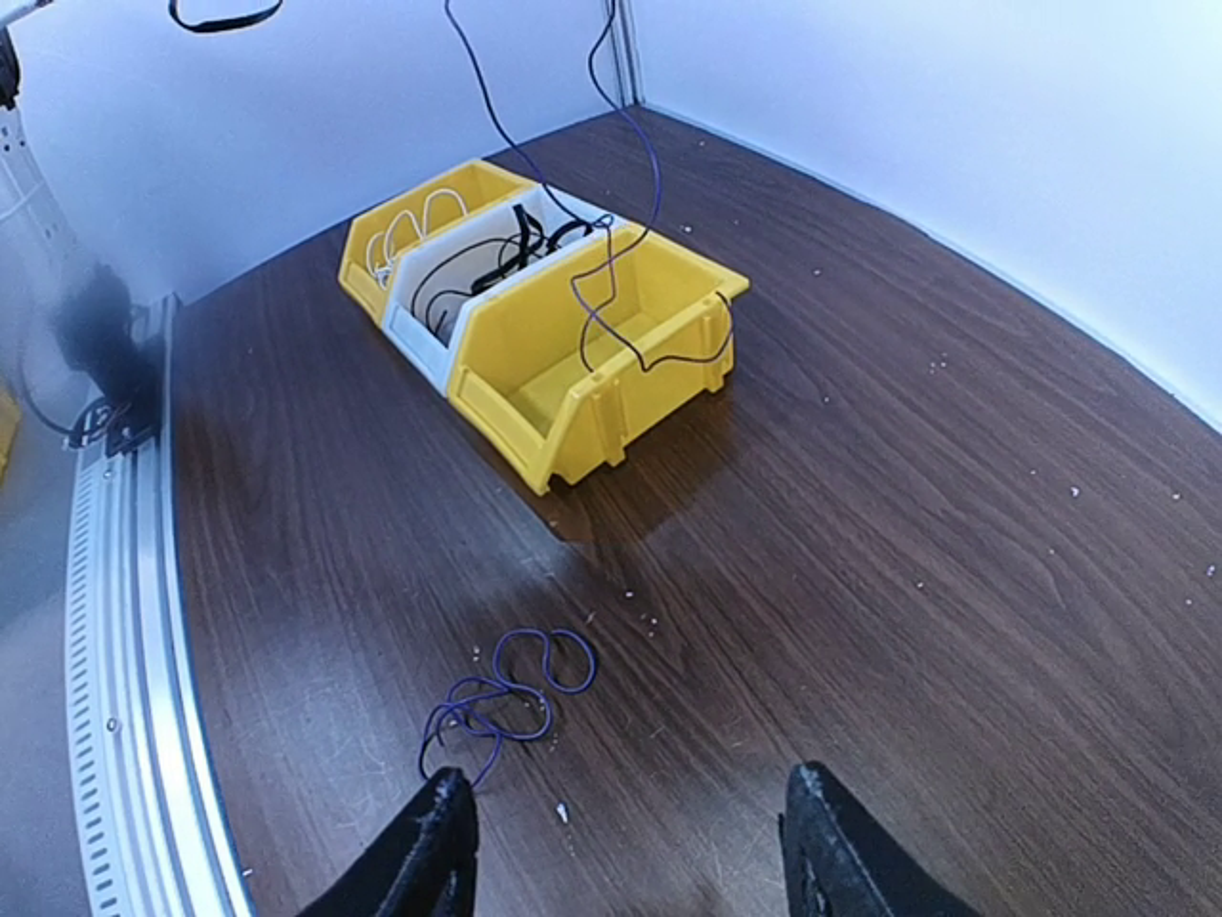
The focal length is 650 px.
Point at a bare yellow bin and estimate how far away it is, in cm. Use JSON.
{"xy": [575, 421], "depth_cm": 36.3}
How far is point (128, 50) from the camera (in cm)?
49.0
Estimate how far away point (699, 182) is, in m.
0.659
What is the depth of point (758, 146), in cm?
71.1
